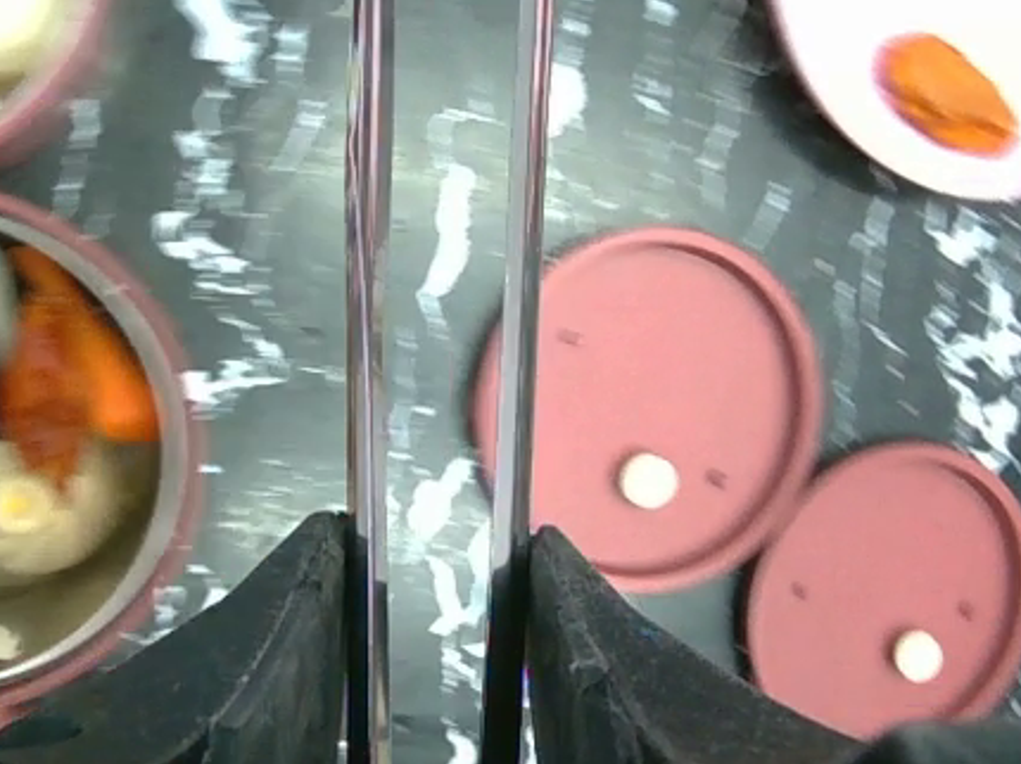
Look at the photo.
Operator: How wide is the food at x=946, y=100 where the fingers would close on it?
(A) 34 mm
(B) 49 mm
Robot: A
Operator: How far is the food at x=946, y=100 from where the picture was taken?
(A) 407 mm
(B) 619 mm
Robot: A
